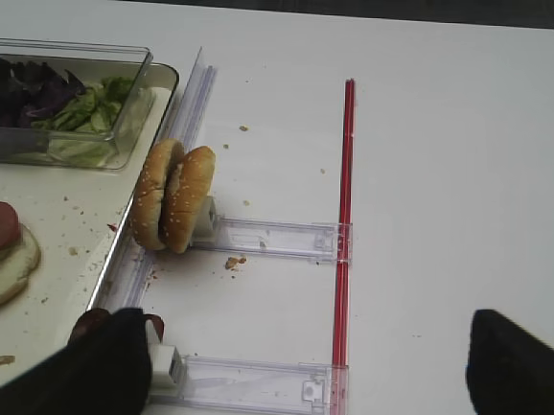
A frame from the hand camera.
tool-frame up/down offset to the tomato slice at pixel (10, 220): Down: 0.071 m.
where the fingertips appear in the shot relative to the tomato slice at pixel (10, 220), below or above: Below.
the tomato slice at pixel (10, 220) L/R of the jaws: Left.
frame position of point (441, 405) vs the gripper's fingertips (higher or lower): Lower.
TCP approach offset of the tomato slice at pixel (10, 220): 0.259 m.
